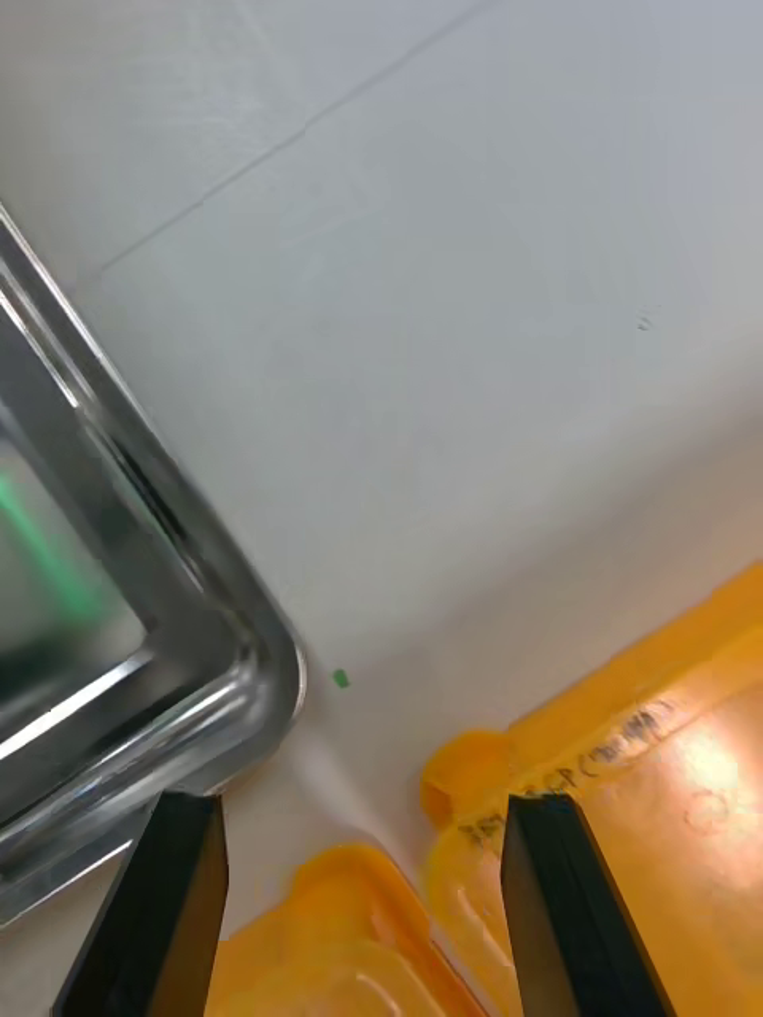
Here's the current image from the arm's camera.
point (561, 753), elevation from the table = 7 cm
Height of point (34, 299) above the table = 0 cm
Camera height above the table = 26 cm
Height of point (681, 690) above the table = 7 cm
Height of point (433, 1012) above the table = 7 cm
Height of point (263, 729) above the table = 3 cm
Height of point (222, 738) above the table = 2 cm
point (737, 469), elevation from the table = 0 cm
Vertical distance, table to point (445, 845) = 7 cm
